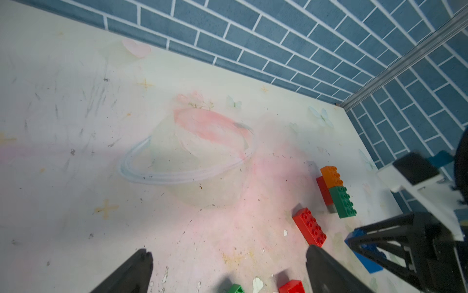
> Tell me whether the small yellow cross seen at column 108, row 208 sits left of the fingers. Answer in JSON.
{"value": true}
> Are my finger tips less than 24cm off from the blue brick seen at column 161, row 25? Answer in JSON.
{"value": false}
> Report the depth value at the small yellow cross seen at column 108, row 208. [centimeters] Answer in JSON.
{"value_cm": 20.3}
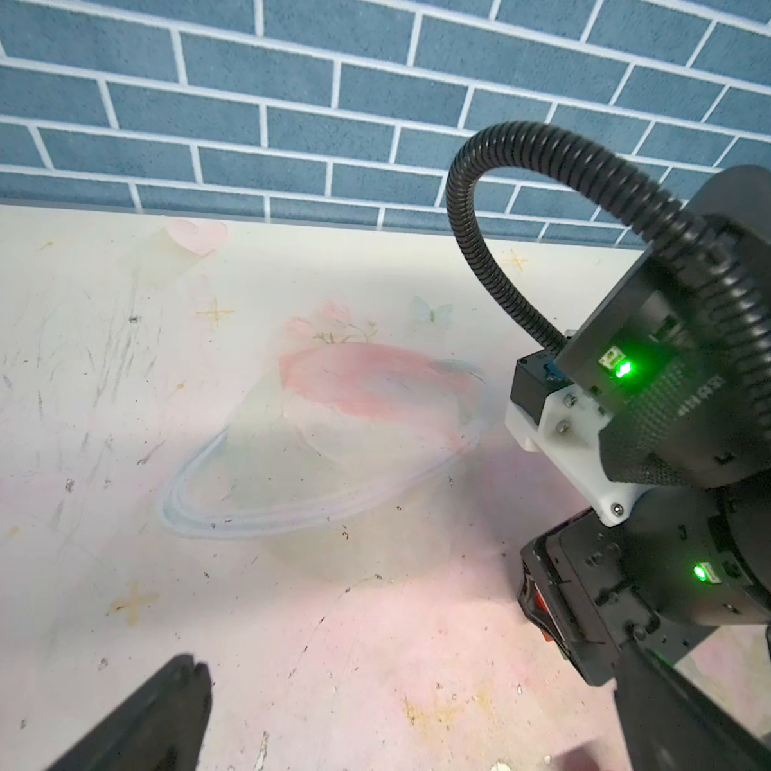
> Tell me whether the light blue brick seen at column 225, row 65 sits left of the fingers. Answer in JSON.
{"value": true}
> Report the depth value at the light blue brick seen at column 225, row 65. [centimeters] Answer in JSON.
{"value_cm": 34.5}
